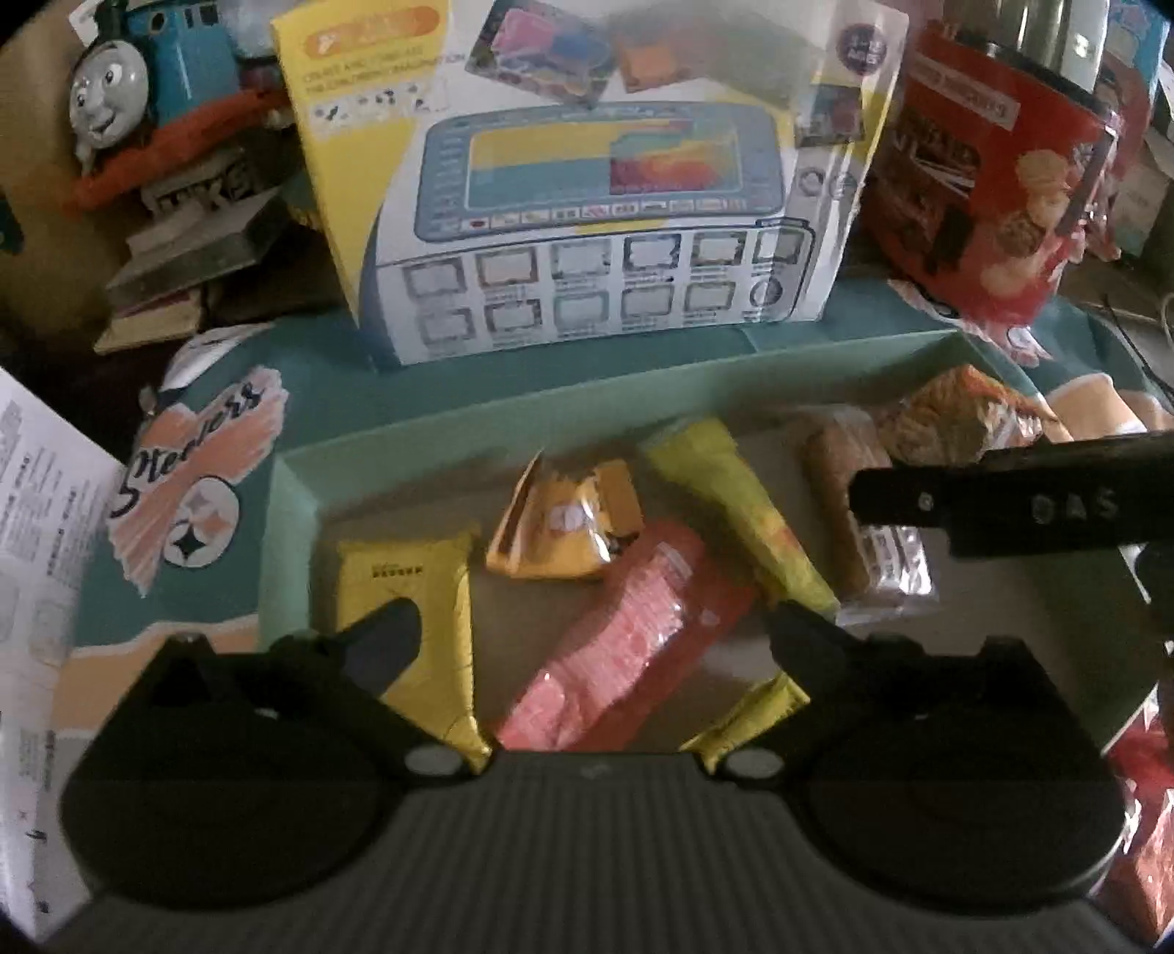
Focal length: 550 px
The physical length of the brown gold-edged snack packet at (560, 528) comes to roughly 62 mm.
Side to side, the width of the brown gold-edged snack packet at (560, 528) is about 43 mm.
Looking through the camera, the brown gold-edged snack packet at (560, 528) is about 226 mm away.
